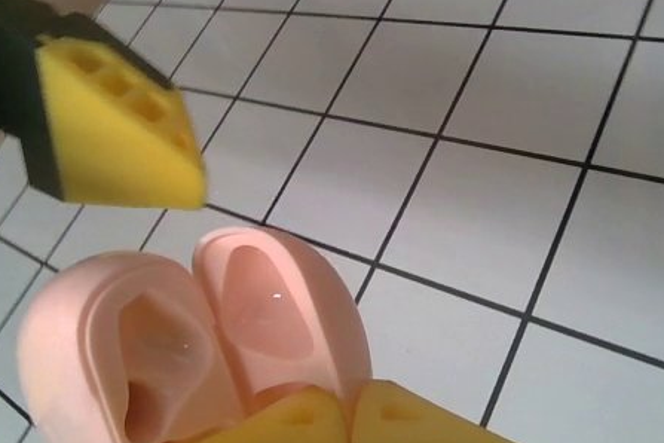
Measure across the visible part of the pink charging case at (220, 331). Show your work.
Real size ~ 5.0 cm
Opposite edges: (29, 410), (341, 283)
Size in the image = sqrt((341 - 29)**2 + (410 - 283)**2) = 337 px
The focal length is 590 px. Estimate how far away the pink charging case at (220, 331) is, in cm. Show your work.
Depth = focal length * real size / size in the image = 590 * 5.0 / 337 = 8.8 cm
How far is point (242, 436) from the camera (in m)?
0.07
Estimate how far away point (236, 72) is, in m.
0.54
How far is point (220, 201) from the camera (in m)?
0.46
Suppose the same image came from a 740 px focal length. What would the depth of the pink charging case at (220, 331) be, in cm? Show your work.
Depth = focal length * real size / size in the image = 740 * 5.0 / 337 = 11.0 cm
